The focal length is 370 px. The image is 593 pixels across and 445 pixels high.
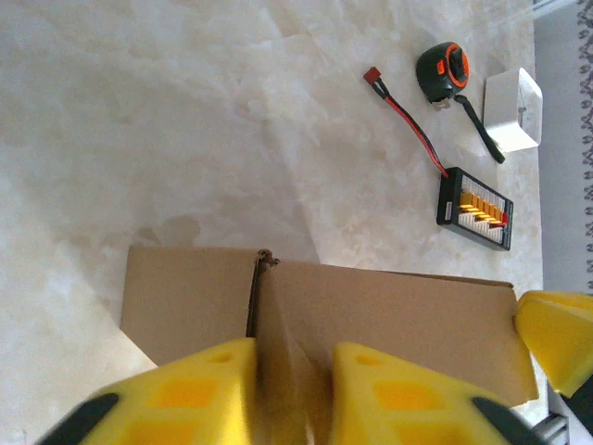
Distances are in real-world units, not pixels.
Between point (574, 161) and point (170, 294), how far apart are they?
71.4 centimetres

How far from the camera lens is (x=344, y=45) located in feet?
1.09

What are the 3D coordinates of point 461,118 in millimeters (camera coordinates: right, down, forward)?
(213, -133, 449)

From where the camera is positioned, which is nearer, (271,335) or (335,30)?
(271,335)

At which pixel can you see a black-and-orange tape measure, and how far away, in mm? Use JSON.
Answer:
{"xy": [442, 71], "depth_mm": 370}

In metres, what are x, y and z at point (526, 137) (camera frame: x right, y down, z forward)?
(0.306, -0.114, 0.467)

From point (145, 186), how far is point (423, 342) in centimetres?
18.2

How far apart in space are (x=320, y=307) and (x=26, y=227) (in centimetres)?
17.4

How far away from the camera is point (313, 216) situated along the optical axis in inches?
11.96

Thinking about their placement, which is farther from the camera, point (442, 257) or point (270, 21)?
point (442, 257)

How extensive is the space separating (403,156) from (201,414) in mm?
359

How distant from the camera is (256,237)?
0.27m

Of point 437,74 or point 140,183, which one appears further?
point 437,74

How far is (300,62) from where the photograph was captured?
0.991 ft

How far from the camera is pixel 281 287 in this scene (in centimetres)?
9.3

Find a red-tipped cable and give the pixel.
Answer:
(398,107)

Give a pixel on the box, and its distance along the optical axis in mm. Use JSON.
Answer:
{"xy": [398, 315], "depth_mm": 117}

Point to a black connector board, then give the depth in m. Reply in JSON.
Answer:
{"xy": [475, 209], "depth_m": 0.410}

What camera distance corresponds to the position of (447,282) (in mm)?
141

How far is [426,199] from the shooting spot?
398 mm

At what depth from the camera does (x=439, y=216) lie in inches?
15.95
